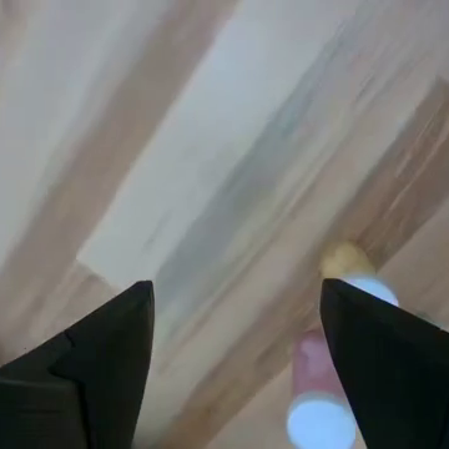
how far forward along the gripper's pointing direction is the yellowish bottle at (x=344, y=261) relative to the finger tips
Tell me briefly.
Still 78mm.

To center the pink bottle at (x=314, y=389) on the gripper's axis, what sideways and vertical motion is required? Answer in a sentence.
Move 37mm right and 63mm down to align with the pink bottle at (x=314, y=389).

What lateral offset do the fingertips have to make up to be aligned with the yellowish bottle at (x=344, y=261)? Tell me briefly.
58mm right.

How much does the wrist need to advance for the fingertips to be even with the pink bottle at (x=314, y=389)? Tell me briefly.
Close to 36mm.

